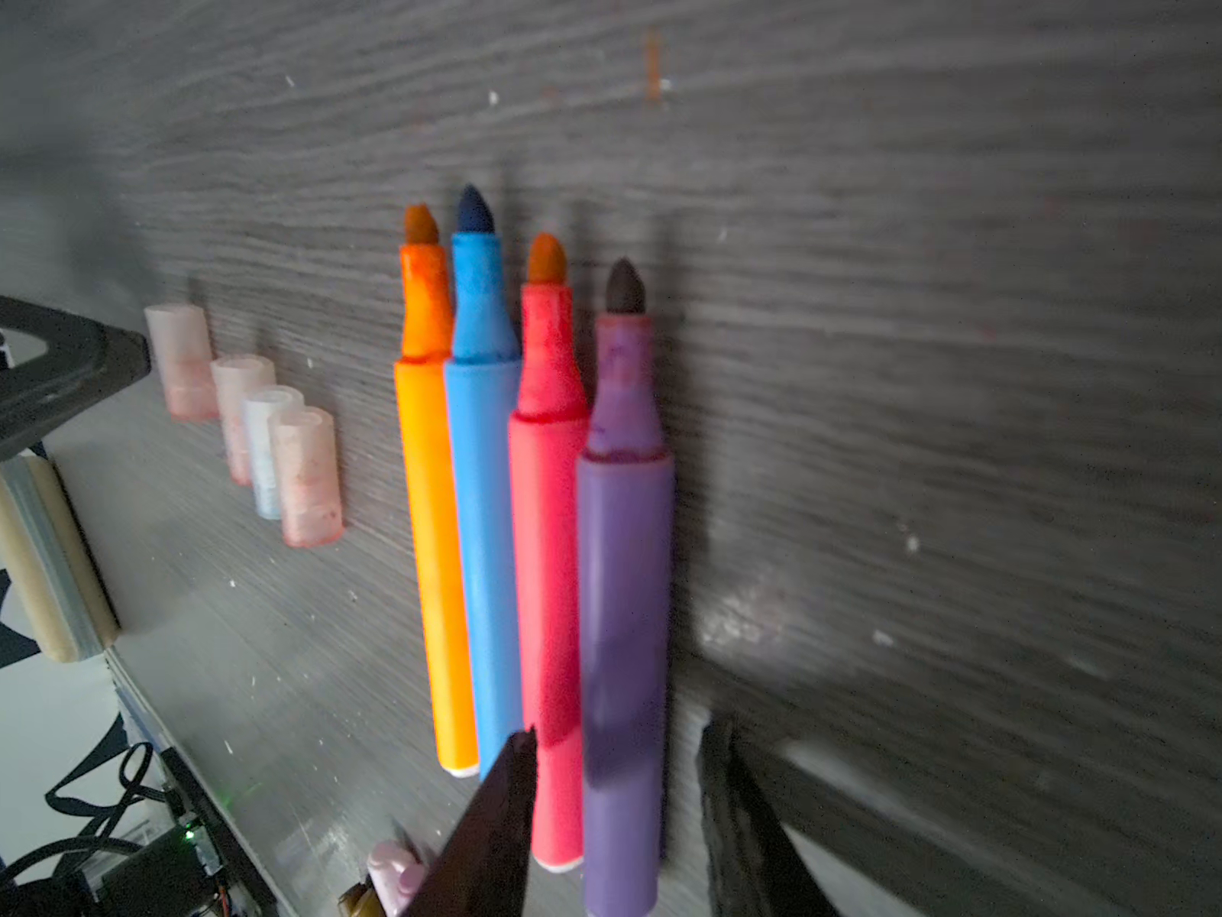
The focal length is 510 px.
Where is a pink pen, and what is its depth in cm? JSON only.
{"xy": [552, 516], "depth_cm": 8.6}
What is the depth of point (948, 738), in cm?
7.1
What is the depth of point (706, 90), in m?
0.066
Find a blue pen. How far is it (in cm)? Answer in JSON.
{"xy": [483, 516], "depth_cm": 9.5}
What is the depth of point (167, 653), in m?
0.380
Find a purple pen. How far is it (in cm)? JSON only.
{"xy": [622, 555], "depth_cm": 7.9}
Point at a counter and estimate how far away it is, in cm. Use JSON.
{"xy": [1032, 396], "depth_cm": 5.6}
